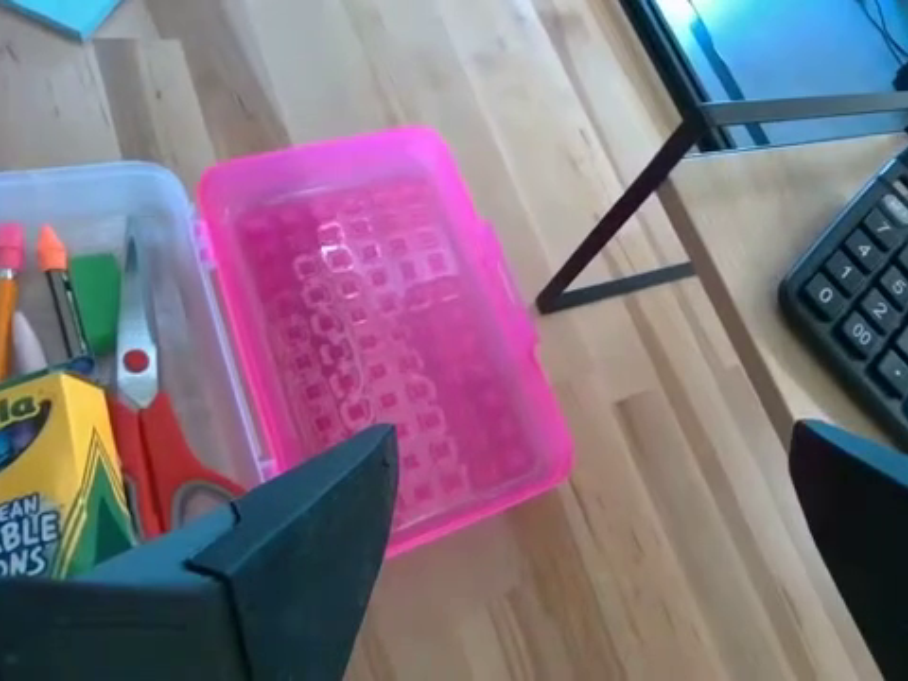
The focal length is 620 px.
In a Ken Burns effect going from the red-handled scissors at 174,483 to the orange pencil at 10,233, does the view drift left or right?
left

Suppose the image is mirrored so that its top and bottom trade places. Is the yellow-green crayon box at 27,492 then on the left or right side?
left

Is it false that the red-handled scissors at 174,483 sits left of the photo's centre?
no

